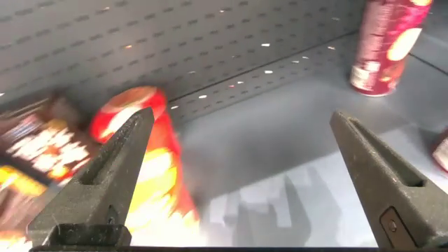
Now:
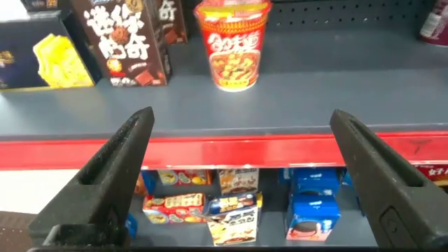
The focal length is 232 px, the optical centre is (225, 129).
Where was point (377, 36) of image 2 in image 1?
[312, 91]
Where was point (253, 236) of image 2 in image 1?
out of view
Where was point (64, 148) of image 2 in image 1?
out of view
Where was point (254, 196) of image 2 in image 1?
out of view
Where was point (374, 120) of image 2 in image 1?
out of view
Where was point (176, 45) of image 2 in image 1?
hidden
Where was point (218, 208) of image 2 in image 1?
out of view
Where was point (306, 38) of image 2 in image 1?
[241, 116]
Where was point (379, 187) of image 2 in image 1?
on the gripper
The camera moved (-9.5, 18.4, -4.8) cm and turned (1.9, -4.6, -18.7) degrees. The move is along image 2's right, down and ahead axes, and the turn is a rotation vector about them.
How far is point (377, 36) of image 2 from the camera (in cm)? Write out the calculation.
Match in image 1: (312, 91)
Lens distortion: small
Corrected for the turn = (312, 91) rotated by (-1.9, 4.6, 18.7) degrees = (340, 131)
Shift in y = 131 - 36 = 95 px
Pixels from centre = 131 - 129 = 2 px
Depth = (focal length · move down - pixels from centre · move ahead) / shift = (232 · 18.4 - 2 · (-4.8)) / 95 = (4268.8 - (-9.6)) / 95 = 4278.4 / 95 = 45.0 cm
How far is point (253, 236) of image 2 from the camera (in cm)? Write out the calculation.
Match in image 1: out of view, so can't triangulate
Estimated depth ≈ 55.3 cm
